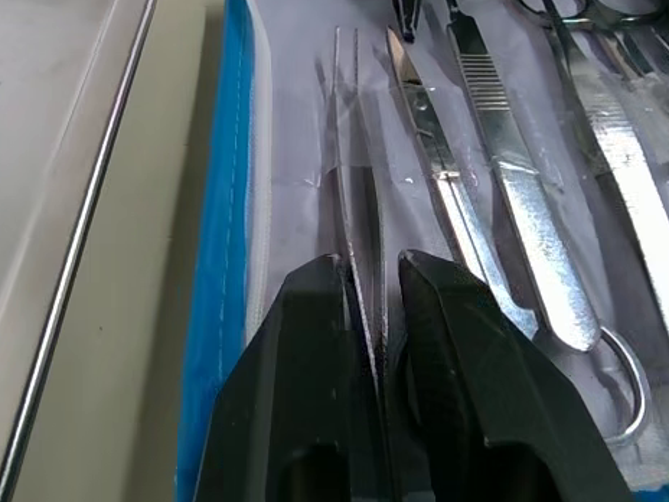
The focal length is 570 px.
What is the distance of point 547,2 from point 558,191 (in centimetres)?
7.4

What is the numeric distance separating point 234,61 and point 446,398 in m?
0.10

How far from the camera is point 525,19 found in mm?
162

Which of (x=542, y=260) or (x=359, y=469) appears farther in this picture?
(x=542, y=260)

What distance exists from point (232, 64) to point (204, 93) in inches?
1.22

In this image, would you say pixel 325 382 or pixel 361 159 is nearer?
pixel 325 382

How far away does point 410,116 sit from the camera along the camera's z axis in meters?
0.13

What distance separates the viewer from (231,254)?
0.11 m

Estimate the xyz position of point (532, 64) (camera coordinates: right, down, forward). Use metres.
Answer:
(0.051, -0.048, 0.146)

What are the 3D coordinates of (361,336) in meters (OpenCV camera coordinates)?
(0.004, 0.014, 0.096)

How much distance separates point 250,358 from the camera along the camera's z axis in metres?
0.07

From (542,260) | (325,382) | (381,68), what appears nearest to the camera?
(325,382)

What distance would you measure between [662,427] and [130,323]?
0.344 ft

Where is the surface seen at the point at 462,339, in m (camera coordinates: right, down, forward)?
(0.015, 0.011, 0.071)

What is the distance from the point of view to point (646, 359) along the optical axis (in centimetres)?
10.0

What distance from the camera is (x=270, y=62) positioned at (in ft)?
0.46

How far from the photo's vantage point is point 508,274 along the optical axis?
0.357 feet

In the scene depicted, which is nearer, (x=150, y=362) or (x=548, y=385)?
(x=548, y=385)

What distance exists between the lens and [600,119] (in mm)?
129

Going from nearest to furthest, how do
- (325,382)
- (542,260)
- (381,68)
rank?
(325,382), (542,260), (381,68)

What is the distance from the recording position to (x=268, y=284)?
0.10m

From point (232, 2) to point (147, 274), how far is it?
8.1cm

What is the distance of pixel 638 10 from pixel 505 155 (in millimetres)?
83
